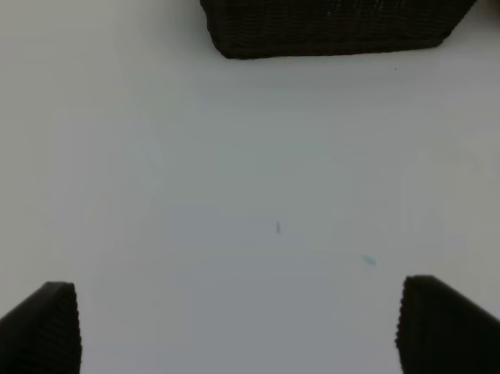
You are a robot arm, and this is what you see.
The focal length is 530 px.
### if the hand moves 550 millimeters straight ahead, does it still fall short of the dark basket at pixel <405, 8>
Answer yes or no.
No

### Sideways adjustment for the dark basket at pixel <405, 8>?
Right: 152 millimeters

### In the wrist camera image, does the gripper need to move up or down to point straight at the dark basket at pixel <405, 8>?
Up

